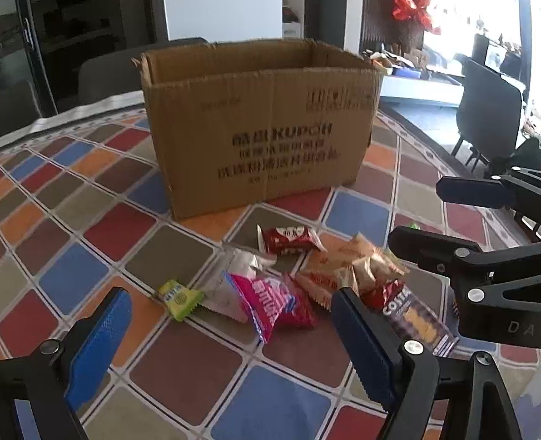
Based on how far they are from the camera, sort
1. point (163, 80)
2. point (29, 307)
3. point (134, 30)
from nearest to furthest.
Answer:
point (29, 307)
point (163, 80)
point (134, 30)

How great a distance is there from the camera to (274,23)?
1.210 metres

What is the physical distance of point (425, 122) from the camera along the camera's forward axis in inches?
90.51

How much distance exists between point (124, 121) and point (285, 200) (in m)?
0.373

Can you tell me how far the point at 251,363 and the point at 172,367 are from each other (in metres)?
0.060

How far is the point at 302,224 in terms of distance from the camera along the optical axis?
29.4 cm

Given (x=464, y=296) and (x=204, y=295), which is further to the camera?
(x=204, y=295)

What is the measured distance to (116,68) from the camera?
1.835 ft

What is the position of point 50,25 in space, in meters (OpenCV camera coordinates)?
(-2.458, -2.315, 1.877)

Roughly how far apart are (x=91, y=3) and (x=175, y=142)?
349.9cm

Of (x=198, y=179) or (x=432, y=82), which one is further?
(x=432, y=82)

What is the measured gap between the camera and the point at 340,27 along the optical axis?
8.043 ft

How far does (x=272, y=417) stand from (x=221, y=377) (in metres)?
0.048

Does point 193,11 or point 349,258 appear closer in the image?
point 349,258

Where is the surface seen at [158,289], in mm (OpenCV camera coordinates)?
(-98, 63, 228)

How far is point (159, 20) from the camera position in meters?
0.997

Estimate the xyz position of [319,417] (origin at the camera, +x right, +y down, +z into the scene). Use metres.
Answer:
(0.041, 0.141, 0.163)

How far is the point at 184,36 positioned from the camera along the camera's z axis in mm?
1103

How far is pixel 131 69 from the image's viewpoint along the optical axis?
57.7 cm

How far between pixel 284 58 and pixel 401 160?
0.763 feet

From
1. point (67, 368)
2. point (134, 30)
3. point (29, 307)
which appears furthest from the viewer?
point (134, 30)

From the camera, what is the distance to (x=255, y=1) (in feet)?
3.578

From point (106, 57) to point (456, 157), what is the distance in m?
2.393
